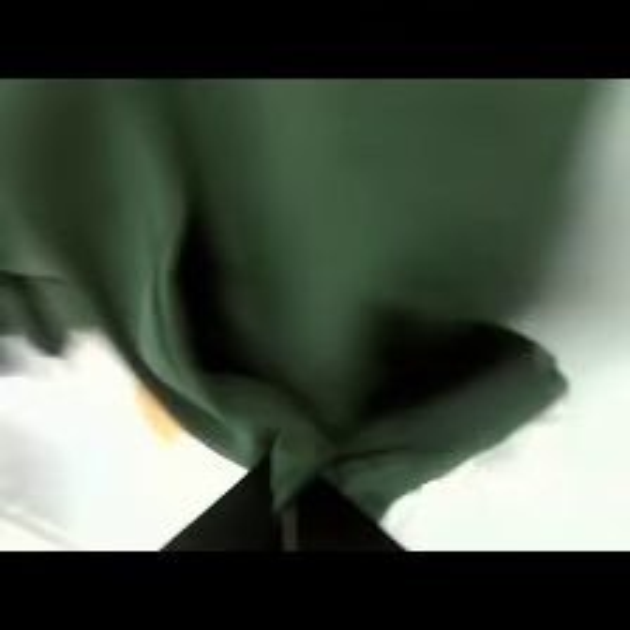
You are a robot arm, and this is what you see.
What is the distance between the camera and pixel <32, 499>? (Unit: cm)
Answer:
49.1 centimetres.
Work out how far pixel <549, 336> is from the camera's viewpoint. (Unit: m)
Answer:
0.171 metres.
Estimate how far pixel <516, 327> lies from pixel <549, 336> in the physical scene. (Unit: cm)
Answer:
1.0 centimetres.
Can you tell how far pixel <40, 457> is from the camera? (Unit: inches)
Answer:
17.6 inches.
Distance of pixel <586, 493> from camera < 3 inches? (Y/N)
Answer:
N.
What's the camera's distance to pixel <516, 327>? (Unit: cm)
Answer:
17.8 centimetres.
